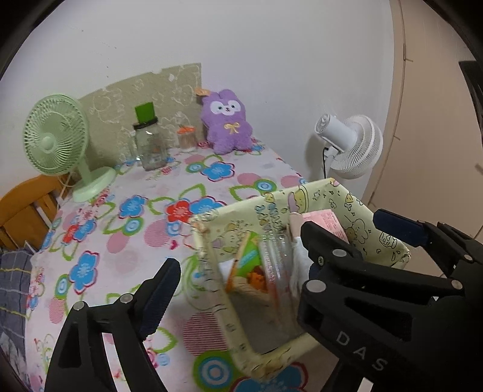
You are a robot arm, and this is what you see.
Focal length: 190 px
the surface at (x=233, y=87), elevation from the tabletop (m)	0.177
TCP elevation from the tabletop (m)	0.112
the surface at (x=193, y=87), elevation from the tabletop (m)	0.193
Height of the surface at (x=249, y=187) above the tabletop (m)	0.000
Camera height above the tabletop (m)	0.226
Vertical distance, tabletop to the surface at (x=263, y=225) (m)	0.063
